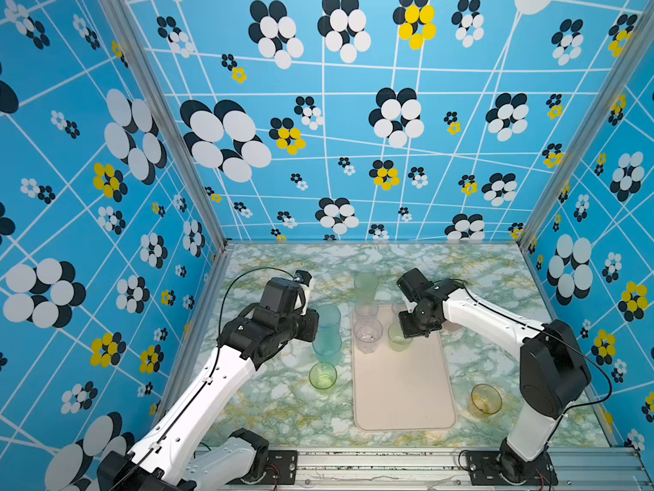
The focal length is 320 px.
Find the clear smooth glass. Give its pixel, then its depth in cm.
(367, 331), 95.7 cm
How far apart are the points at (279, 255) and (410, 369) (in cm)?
62.8
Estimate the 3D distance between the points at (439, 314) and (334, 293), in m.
0.488
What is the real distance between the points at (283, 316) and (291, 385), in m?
0.377
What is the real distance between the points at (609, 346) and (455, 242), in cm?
59.5
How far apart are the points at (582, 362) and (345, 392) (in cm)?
56.8
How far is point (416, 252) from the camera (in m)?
1.203
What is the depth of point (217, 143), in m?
0.960
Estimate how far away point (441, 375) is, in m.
0.913
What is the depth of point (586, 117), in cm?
88.8
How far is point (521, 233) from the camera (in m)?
1.230
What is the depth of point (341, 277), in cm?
113.0
